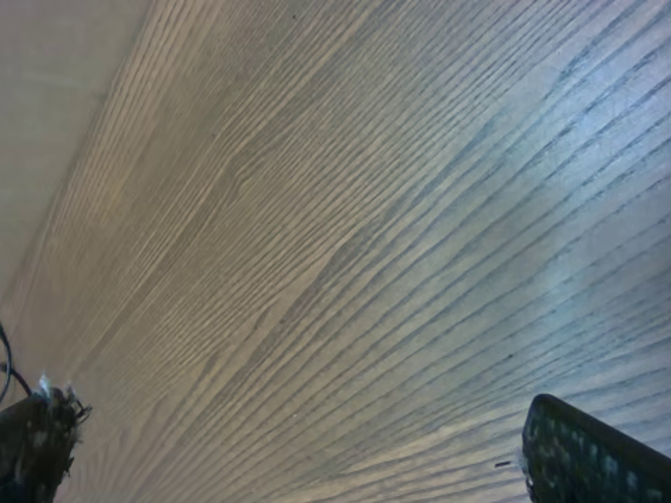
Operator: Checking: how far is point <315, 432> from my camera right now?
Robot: 31.4 centimeters
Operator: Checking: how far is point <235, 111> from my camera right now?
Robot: 31.6 centimeters
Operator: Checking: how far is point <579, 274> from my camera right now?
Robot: 21.3 centimeters
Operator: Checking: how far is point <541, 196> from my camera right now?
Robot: 21.7 centimeters
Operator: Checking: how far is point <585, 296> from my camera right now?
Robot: 21.3 centimeters
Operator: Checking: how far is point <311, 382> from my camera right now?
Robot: 30.9 centimeters
